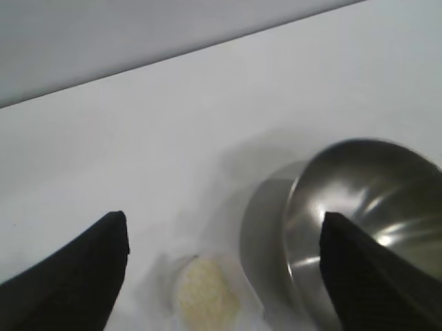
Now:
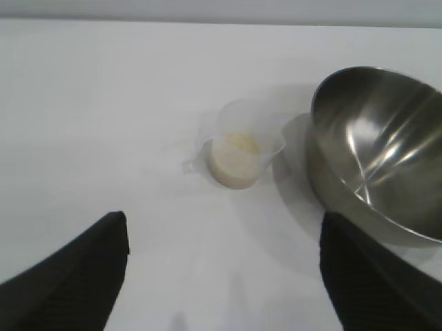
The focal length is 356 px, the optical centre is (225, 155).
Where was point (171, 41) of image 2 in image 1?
[68, 130]
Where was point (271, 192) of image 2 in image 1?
[243, 318]
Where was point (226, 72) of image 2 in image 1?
[152, 156]
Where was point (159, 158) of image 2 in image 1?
out of view
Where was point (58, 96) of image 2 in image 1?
out of view
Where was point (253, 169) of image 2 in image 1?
out of view
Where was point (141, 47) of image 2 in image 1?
[30, 159]
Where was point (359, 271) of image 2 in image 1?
on the gripper
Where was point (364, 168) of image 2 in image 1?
hidden
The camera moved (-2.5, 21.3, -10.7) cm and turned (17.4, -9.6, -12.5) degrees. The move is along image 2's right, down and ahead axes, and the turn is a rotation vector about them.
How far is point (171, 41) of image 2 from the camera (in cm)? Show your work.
In image 1: (68, 130)
Lens distortion: small
Corrected for the turn = (68, 130) rotated by (-17.4, 9.6, 12.5) degrees = (131, 211)
Disparity in y = 211 - 41 = 170 px
Pixels from centre = 211 - 155 = 56 px
Depth = (focal length × move down - pixels from centre × move ahead) / disparity = (356 × 21.3 - 56 × (-10.7)) / 170 = (7582.8 - (-599.2)) / 170 = 8182 / 170 = 48.1 cm
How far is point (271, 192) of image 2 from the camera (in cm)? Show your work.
In image 1: (243, 318)
Lens distortion: small
Corrected for the turn = (243, 318) rotated by (-17.4, 9.6, 12.5) degrees = (256, 487)
Disparity in y = 487 - 192 = 295 px
Pixels from centre = 487 - 155 = 332 px
Depth = (focal length × move down - pixels from centre × move ahead) / disparity = (356 × 21.3 - 332 × (-10.7)) / 295 = (7582.8 - (-3552.4)) / 295 = 11135.2 / 295 = 37.7 cm
